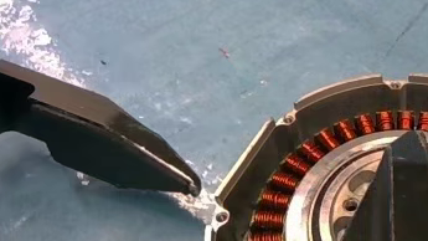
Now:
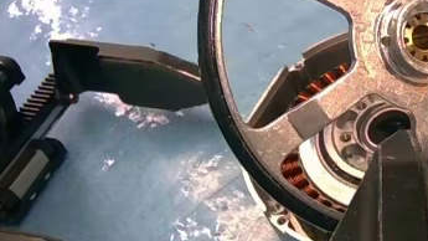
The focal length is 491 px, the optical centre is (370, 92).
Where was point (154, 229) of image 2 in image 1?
out of view
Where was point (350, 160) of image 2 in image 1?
out of view
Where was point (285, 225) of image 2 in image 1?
out of view
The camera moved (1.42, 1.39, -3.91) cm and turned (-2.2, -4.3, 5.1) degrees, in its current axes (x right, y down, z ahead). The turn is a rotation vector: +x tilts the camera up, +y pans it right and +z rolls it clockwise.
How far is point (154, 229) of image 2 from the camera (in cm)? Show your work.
Same point in image 1: out of view, so can't triangulate
Estimated depth ~ 18.3 cm
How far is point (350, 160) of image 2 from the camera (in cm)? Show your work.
Same point in image 1: out of view, so can't triangulate
Estimated depth ~ 15.0 cm
